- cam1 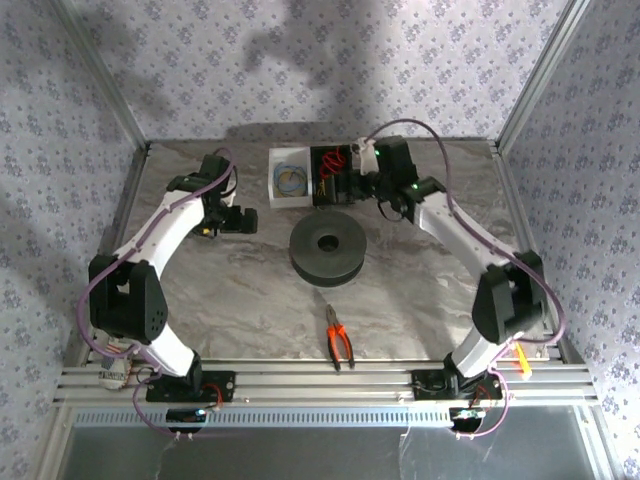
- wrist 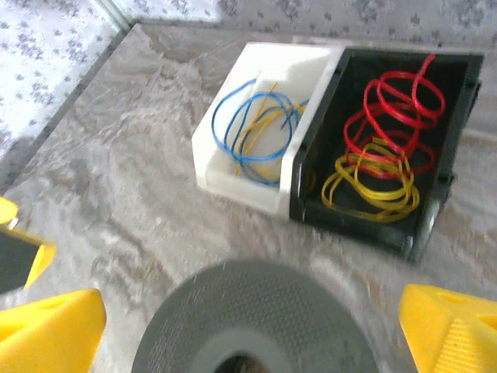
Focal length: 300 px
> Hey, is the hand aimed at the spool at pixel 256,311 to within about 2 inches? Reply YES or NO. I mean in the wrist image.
NO
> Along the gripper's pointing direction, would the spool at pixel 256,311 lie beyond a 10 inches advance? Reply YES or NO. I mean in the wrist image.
NO
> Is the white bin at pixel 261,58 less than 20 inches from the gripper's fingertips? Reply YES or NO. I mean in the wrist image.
YES
